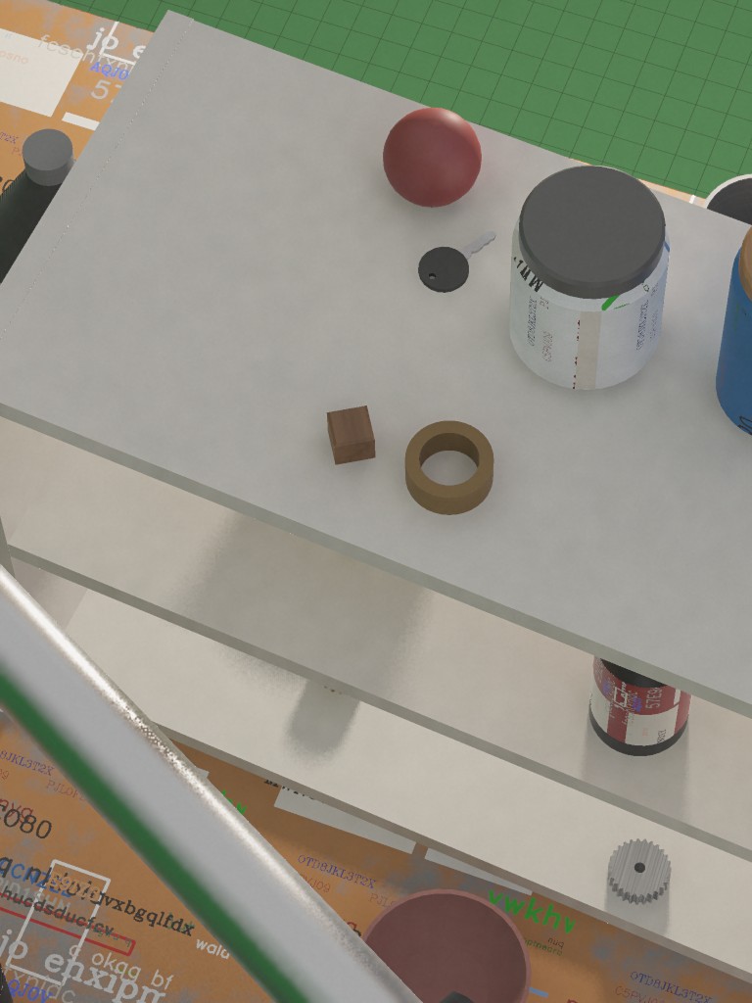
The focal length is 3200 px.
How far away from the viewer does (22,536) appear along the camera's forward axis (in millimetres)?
1896

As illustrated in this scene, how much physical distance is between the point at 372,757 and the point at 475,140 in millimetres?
446

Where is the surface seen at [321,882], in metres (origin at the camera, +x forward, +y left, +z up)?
(1.996, 0.034, -0.237)

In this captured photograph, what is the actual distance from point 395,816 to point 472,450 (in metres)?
0.37

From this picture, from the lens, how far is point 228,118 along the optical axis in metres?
1.82

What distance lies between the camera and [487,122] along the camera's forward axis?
317.7cm

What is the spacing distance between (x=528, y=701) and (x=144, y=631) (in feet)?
1.08

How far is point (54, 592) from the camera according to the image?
201.4 centimetres

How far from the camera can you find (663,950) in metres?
1.97

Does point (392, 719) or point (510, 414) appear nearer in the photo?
point (510, 414)

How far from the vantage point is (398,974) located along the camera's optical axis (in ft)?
6.43

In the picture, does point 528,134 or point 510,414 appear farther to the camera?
point 528,134

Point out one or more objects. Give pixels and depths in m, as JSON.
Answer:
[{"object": "jar", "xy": [587, 277], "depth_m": 1.642}, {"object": "cube", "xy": [351, 435], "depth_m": 1.695}]

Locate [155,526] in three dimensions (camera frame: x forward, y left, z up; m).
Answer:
(1.898, 0.131, -0.015)

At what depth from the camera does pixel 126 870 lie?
2.00 m

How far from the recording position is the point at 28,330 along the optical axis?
1.76 metres

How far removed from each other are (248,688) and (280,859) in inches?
19.38

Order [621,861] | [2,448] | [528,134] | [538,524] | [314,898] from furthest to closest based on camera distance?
[528,134] → [621,861] → [2,448] → [538,524] → [314,898]
